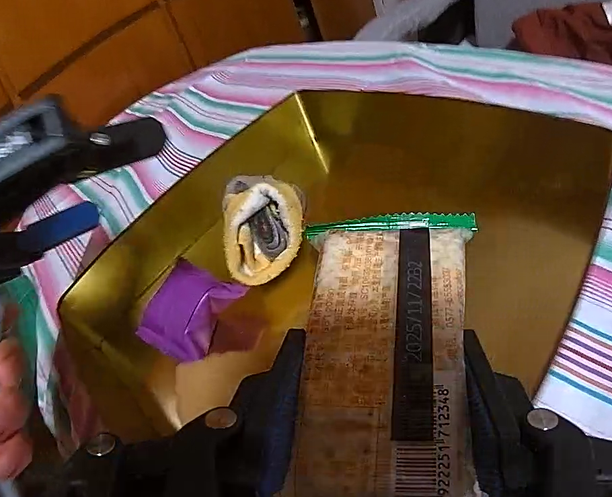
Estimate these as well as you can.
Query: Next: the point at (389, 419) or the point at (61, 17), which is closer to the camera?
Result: the point at (389, 419)
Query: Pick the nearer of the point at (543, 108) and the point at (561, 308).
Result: the point at (561, 308)
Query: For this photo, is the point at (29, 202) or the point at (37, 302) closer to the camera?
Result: the point at (29, 202)
